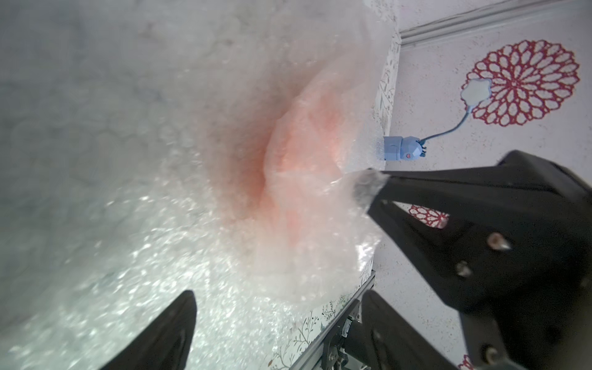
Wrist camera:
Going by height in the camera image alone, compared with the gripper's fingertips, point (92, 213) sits higher.
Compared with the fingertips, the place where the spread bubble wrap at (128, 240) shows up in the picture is higher.
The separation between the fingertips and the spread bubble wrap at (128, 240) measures 3 inches.
